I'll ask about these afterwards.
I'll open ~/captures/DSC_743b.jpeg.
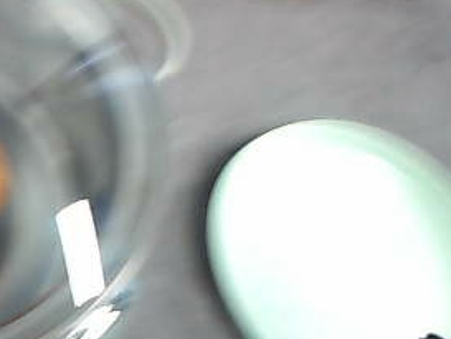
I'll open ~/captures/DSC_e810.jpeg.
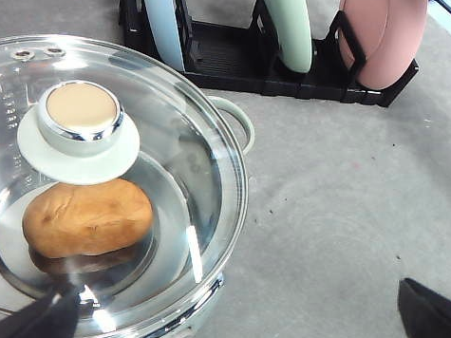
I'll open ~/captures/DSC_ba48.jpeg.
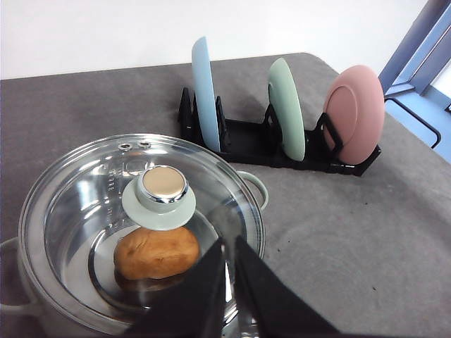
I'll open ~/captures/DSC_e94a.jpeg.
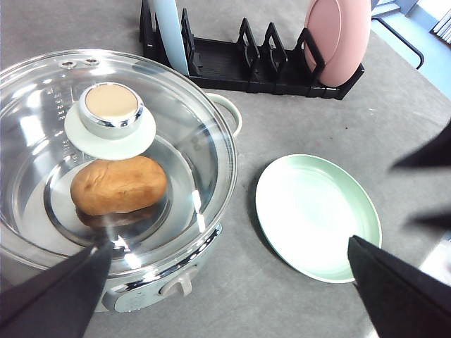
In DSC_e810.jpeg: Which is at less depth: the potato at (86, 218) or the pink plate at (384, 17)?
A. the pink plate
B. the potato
B.
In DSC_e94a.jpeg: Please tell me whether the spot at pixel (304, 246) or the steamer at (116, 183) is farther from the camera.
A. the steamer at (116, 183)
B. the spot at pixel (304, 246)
B.
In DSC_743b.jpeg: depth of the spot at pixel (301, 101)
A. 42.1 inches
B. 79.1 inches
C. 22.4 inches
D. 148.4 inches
C.
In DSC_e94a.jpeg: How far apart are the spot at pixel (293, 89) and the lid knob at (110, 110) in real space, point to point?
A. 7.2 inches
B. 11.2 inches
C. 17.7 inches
C.
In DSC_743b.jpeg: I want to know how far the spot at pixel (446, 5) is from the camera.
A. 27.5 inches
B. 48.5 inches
A.
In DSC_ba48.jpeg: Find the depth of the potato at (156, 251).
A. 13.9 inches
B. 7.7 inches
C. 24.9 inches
A.
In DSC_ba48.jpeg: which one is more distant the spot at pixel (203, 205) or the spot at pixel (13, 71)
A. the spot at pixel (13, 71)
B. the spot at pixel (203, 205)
A.
